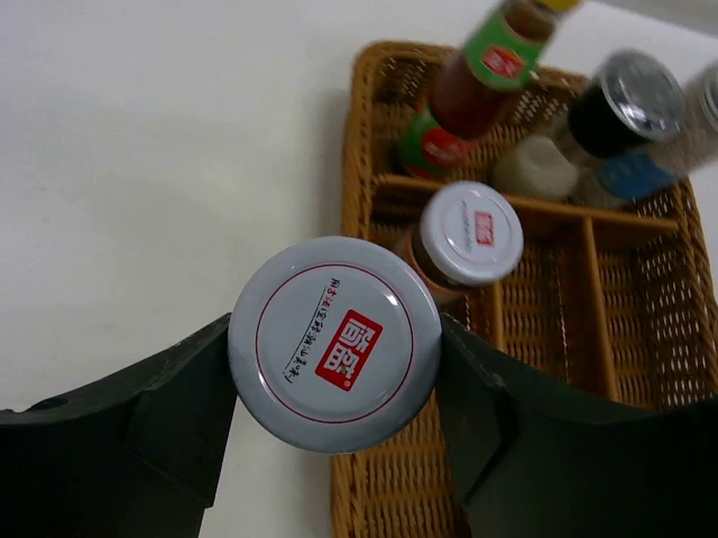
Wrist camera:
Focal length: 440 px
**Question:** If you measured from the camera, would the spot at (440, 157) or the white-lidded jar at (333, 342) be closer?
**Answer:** white-lidded jar at (333, 342)

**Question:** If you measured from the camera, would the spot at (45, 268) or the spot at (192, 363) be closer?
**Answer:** spot at (192, 363)

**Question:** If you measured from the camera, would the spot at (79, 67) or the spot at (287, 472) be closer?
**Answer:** spot at (287, 472)

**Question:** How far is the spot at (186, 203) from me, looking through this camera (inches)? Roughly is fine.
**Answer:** 13

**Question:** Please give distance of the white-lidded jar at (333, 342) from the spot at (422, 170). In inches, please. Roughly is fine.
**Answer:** 10

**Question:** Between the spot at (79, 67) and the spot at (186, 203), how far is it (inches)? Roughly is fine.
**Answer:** 6

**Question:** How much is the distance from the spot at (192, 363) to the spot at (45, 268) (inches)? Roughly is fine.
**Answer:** 10

